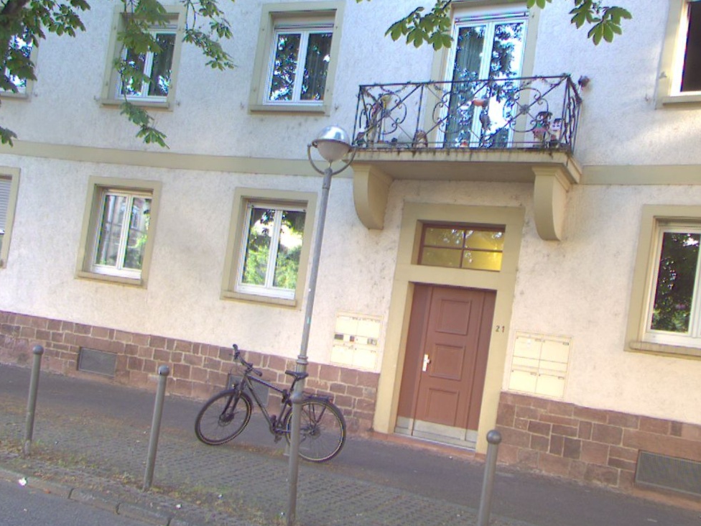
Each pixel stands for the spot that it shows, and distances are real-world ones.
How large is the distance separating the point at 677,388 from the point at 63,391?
8818 mm

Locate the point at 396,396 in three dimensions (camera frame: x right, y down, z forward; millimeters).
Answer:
(669, 1900, 10375)

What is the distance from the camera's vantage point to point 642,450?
8560mm

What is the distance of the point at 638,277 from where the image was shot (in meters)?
9.01

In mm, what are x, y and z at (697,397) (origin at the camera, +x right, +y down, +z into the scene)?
(4167, 1546, 8419)

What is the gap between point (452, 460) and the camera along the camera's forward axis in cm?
948

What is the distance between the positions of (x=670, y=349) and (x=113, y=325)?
891 centimetres

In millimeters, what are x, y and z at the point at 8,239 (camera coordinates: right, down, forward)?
(-6311, -403, 13138)

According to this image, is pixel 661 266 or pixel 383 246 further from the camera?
pixel 383 246

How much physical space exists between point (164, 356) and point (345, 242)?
12.1ft

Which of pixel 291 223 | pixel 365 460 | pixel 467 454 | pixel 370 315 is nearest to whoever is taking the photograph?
pixel 365 460

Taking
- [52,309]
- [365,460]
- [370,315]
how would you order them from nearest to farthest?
1. [365,460]
2. [370,315]
3. [52,309]

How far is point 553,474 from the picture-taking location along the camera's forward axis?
355 inches

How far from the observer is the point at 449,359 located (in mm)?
10321

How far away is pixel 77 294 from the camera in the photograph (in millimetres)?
12679

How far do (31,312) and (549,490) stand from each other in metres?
9.60

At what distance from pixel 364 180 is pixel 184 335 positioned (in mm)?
4123

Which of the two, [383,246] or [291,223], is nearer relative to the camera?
[383,246]

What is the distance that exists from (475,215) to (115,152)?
6647mm

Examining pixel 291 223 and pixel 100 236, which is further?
pixel 291 223

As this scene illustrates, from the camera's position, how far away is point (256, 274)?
12393 mm

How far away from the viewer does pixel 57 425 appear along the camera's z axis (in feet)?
26.7

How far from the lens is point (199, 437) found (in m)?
7.91
